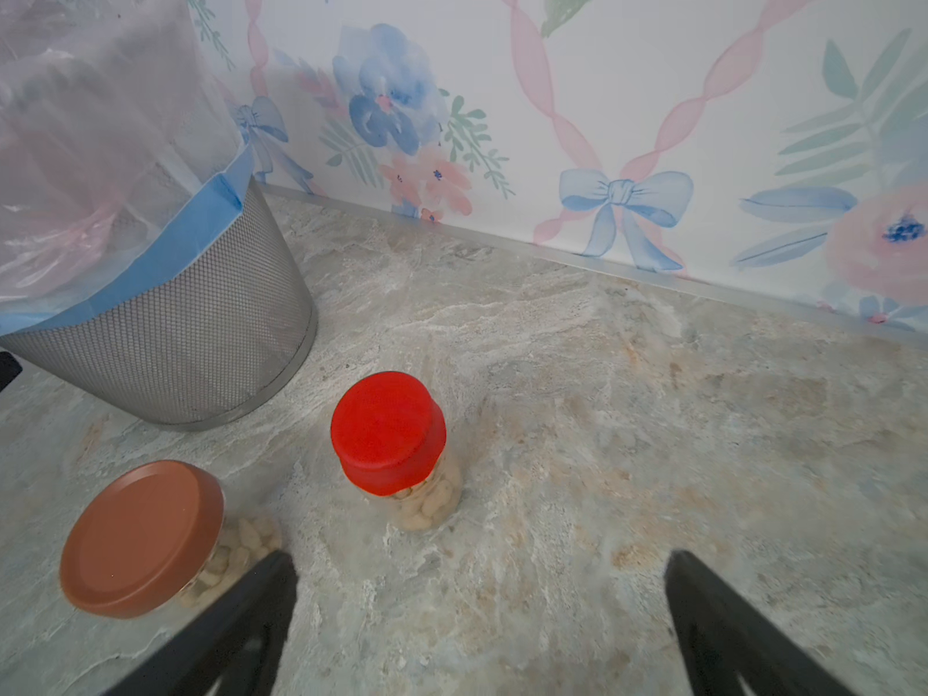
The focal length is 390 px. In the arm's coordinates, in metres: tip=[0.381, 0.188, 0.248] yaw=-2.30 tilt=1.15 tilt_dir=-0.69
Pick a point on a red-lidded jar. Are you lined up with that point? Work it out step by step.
Red-lidded jar: at (394, 446)
Where the gripper would land, going straight down: (513, 650)
Offset right in the image ≈ -0.065 m
Offset up in the image ≈ 0.084 m
Image right, in the arm's axes = (cos(yaw), sin(yaw)) = (cos(-2.30), sin(-2.30)) = (-0.666, -0.746)
Image up, in the arm's axes = (-sin(yaw), cos(yaw)) = (0.746, -0.666)
Move = offset right · image right + offset up · image up = -0.065 · (-0.666, -0.746) + 0.084 · (0.746, -0.666) = (0.106, -0.007) m
New position = tip + move = (0.381, 0.188) + (0.106, -0.007) = (0.487, 0.181) m
Distance to move = √(0.106² + (-0.007)²) = 0.106 m
Lined up (within 0.02 m)? 0.106 ≥ 0.02, so no
